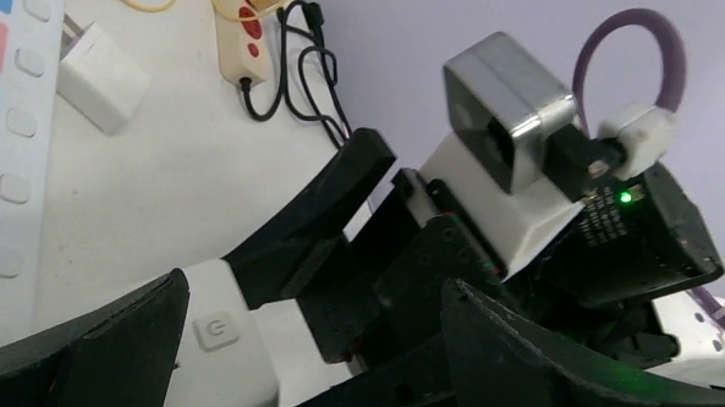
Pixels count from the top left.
Query: Does the right half of the photo contain less or more of the white plug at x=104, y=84 than the left half? Format: JSON
Result: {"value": "less"}
Query: Would rotating the camera to the right push the long white power strip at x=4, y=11 further from the centre of view? Format: JSON
Result: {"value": "yes"}
Query: If this image were projected onto a see-through screen, is the long white power strip on the right or left for viewers on the projector's side? Format: JSON
Result: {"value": "left"}
